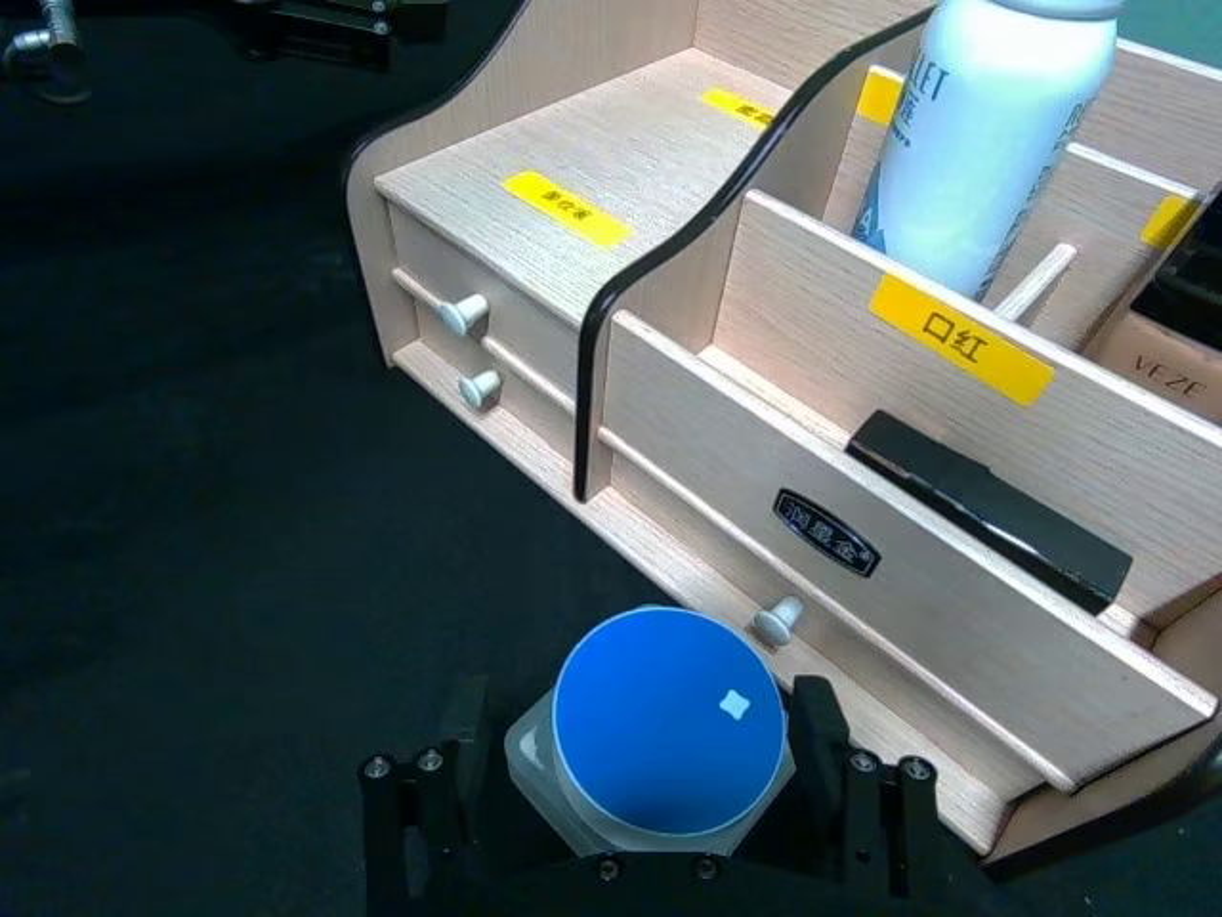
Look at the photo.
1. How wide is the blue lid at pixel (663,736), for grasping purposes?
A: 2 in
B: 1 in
A
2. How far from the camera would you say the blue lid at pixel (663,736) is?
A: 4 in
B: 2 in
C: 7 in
C
